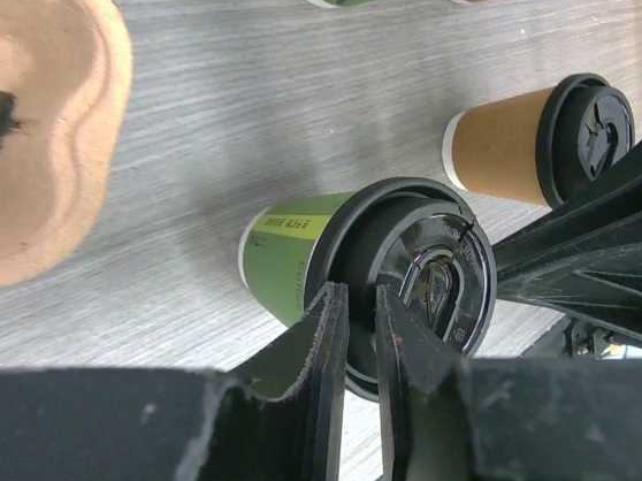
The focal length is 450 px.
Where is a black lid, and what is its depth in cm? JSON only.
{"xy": [587, 122], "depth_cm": 25.9}
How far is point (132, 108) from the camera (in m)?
0.207
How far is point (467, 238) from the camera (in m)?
0.177
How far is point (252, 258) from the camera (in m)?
0.208
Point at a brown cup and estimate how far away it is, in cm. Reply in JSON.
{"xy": [533, 147], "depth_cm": 26.5}
